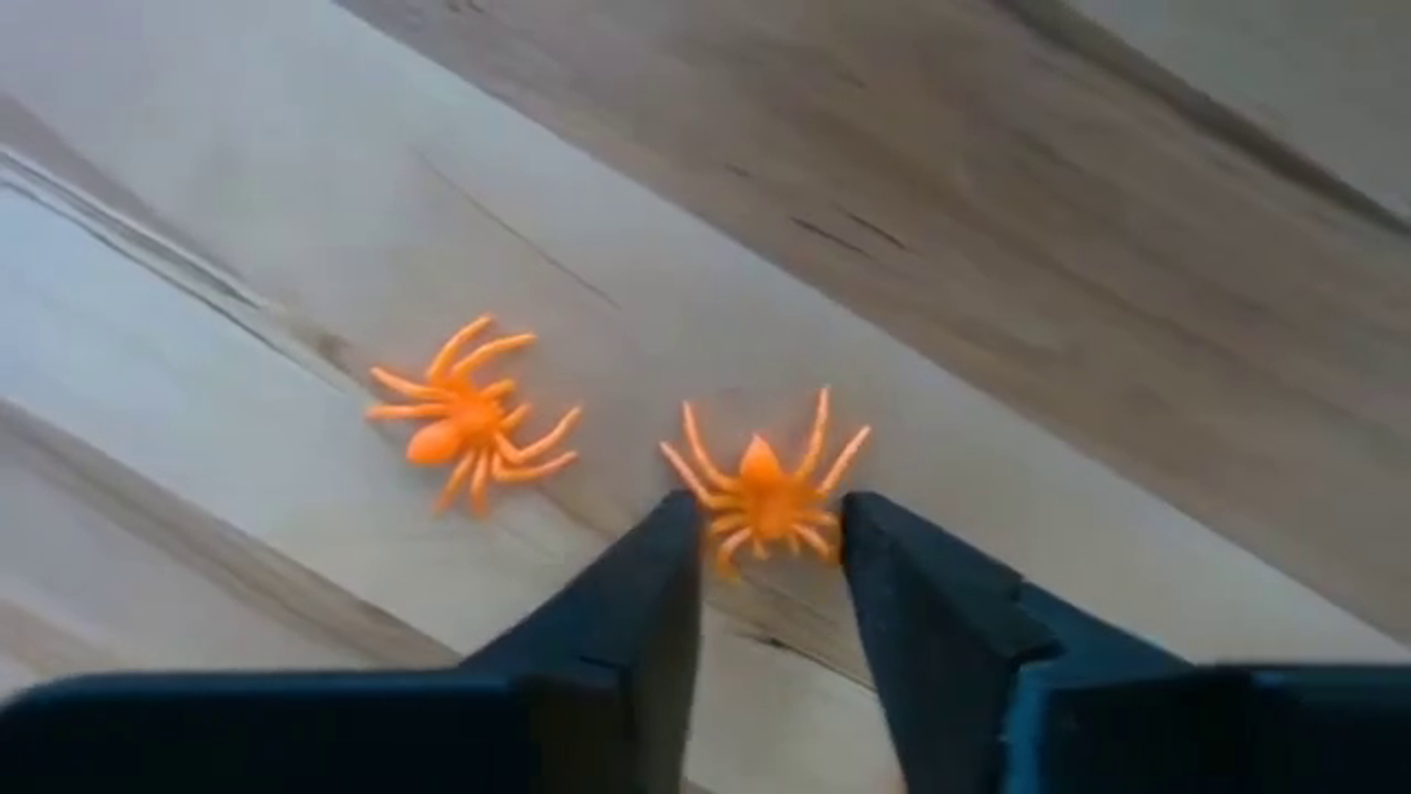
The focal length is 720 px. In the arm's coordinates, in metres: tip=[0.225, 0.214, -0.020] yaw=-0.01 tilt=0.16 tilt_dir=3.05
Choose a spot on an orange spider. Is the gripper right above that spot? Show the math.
Orange spider: pixel (759, 495)
Spot straight below the gripper: (786, 520)
Gap right in the picture ≈ -0.004 m
Gap up in the picture ≈ 0.005 m
Picture right, in the arm's axes = (cos(yaw), sin(yaw)) = (cos(-0.01), sin(-0.01)) = (1.000, -0.010)
Picture up, in the arm's axes = (-sin(yaw), cos(yaw)) = (0.010, 1.000)
Move = gap right × picture right + gap up × picture up = -0.004 × (1.000, -0.010) + 0.005 × (0.010, 1.000) = (-0.004, 0.005) m
Target = tip + move = (0.225, 0.214) + (-0.004, 0.005) = (0.221, 0.219) m
Length of the move = √((-0.004)² + 0.005²) = 0.006 m
Lined up (within 0.02 m)? 0.006 < 0.02, so yes
